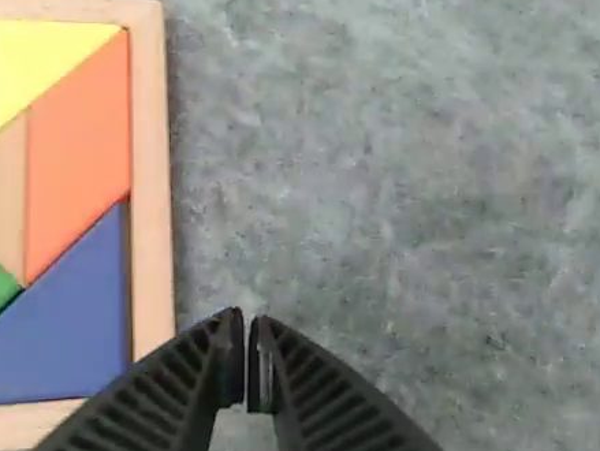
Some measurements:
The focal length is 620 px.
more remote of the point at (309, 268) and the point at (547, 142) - The point at (547, 142)
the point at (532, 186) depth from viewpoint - 7.9 in
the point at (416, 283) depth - 7.2 in
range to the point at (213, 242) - 6.9 in
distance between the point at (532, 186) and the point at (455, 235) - 1.3 in
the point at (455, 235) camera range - 7.5 in
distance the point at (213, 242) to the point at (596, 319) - 4.6 in
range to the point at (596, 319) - 7.5 in
